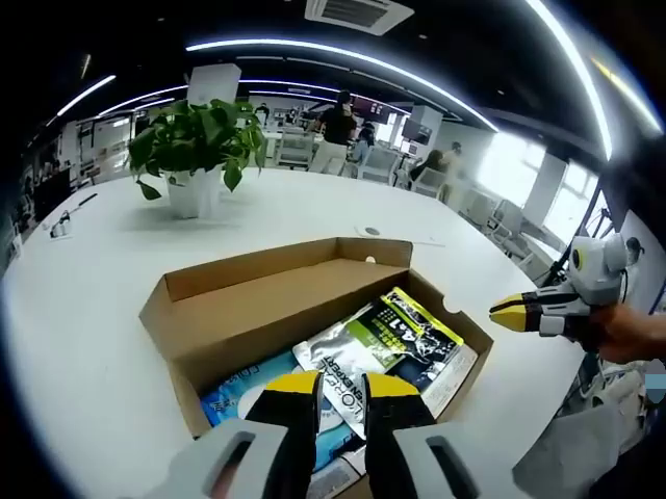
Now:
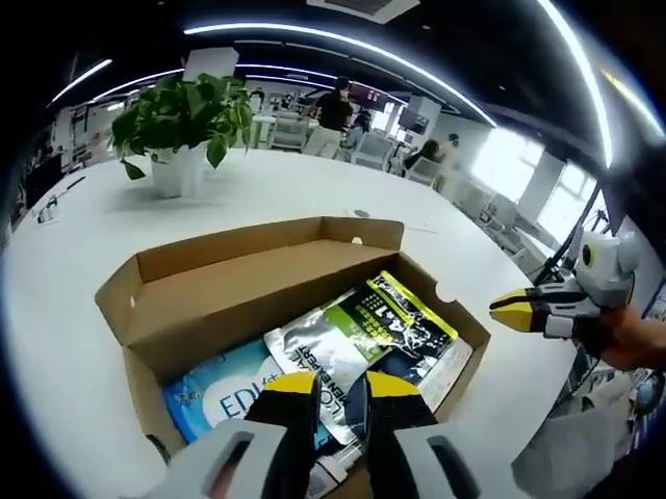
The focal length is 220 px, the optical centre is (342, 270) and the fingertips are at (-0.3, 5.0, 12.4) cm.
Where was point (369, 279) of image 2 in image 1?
[383, 295]
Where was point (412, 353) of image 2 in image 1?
[423, 360]
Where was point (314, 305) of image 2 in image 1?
[336, 319]
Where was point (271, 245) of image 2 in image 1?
[290, 266]
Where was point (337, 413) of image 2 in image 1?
[359, 413]
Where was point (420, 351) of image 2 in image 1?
[430, 358]
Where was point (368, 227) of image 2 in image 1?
[380, 247]
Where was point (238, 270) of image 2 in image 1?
[264, 290]
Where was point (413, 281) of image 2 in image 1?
[423, 295]
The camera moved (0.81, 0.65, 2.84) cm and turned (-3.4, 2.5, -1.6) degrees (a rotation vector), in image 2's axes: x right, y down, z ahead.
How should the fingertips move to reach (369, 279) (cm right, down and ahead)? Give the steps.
Same point in image 1: (383, 295)
Lens distortion: small
With the camera's turn undone = (383, 295) rotated by (3.4, -2.5, 1.6) degrees = (372, 283)
Parallax in y = 283 - 279 = 4 px, too small to triangulate
Depth by eye ≈ 25.2 cm
Right of the camera = (x - centre x) · depth / focal length = (369 - 342) · 25.2 / 220 = 3.1 cm
Down from the camera = (y - centre y) · depth / focal length = (279 - 270) · 25.2 / 220 = 1.0 cm
From the fingertips = (right, down, depth) - fingertips = (3.1, 1.0, 25.2) - (-0.3, 5.0, 12.4) = (3.4, -4.0, 12.8) cm
Would closing now pinch that exact spot? no
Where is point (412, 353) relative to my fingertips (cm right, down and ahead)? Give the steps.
Same point in image 1: (423, 360)
Lens distortion: too large to triangulate
Depth by eye ≈ 19.1 cm
Right of the camera ≈ 6.6 cm
Down from the camera ≈ 8.0 cm
From the fingertips = (right, down, depth) - fingertips = (6.6, 8.0, 19.1) - (-0.3, 5.0, 12.4) = (6.9, 3.0, 6.7) cm
Would closing now pinch that exact spot? no
